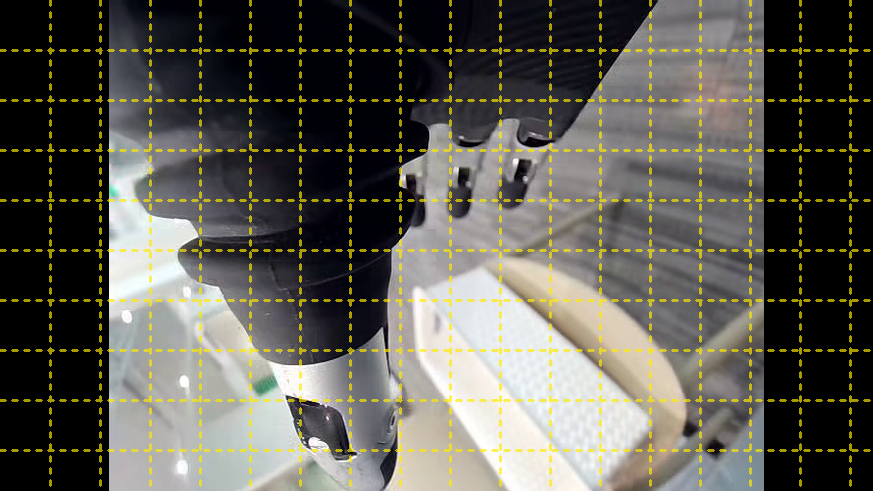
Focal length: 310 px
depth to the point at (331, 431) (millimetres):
72
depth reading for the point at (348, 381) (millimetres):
67
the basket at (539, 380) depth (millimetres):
407
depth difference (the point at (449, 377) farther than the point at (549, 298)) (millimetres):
209
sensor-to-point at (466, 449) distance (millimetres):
665
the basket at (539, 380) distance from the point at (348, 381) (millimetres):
399
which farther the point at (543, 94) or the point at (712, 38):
point at (712, 38)
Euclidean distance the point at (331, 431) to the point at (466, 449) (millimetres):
707
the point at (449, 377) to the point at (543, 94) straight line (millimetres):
659
